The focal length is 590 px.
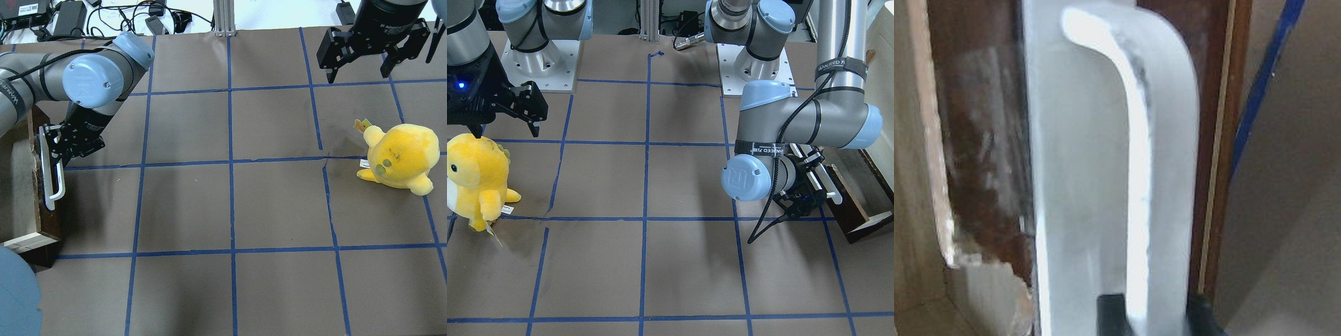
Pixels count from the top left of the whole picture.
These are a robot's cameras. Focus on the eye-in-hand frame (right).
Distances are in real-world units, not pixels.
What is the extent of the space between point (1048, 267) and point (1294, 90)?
186mm

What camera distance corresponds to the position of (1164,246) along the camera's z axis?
0.413ft

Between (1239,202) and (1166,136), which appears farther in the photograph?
(1239,202)

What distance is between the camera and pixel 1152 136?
11.3cm

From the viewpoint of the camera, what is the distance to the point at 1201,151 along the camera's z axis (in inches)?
12.45

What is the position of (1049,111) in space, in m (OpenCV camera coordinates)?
(-0.015, -0.013, 0.131)

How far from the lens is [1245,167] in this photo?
1.066 feet

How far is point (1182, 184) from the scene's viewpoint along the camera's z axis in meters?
0.122

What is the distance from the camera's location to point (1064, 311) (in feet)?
0.509

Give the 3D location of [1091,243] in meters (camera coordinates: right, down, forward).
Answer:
(-0.007, 0.020, 0.151)

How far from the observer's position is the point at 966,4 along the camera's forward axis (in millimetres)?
117

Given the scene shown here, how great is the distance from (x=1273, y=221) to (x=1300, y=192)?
0.026m

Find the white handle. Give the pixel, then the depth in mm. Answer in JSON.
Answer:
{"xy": [1146, 169], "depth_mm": 116}

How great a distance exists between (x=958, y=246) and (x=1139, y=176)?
48 millimetres

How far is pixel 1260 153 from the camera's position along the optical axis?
31.4 cm

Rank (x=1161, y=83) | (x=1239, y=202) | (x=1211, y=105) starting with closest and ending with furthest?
(x=1161, y=83) < (x=1211, y=105) < (x=1239, y=202)

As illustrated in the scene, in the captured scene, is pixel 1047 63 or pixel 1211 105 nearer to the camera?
pixel 1047 63

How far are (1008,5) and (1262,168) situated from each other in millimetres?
221
